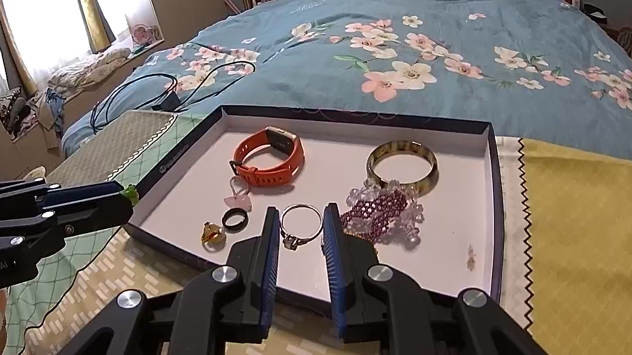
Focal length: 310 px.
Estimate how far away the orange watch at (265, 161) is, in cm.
29.6
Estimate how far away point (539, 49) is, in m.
0.63
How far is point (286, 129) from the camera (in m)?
0.34
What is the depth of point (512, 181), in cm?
21.7
